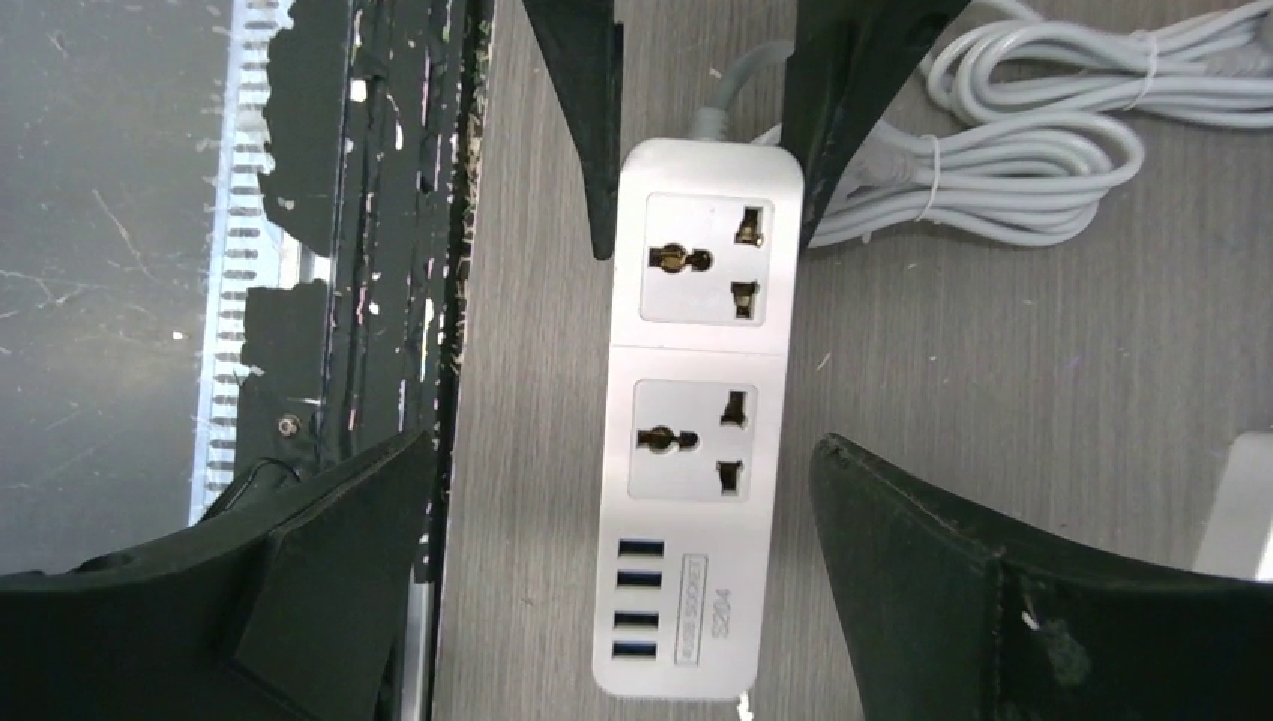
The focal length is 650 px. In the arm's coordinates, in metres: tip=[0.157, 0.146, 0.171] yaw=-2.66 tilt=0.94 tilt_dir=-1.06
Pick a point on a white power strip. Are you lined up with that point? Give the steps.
White power strip: pixel (709, 194)
Spot straight below the gripper: (621, 441)
Error right in the picture ≈ 0.024 m
Error up in the picture ≈ 0.064 m
Picture right, in the arm's axes = (cos(yaw), sin(yaw)) = (cos(-2.66), sin(-2.66)) = (-0.886, -0.463)
Picture up, in the arm's axes = (-sin(yaw), cos(yaw)) = (0.463, -0.886)
Move = error right × picture right + error up × picture up = 0.024 × (-0.886, -0.463) + 0.064 × (0.463, -0.886) = (0.008, -0.068) m
Goal = tip + move = (0.157, 0.146) + (0.008, -0.068) = (0.165, 0.078) m
Length of the move = √(0.008² + (-0.068)²) = 0.068 m
Lined up (within 0.02 m)? 0.068 ≥ 0.02, so no
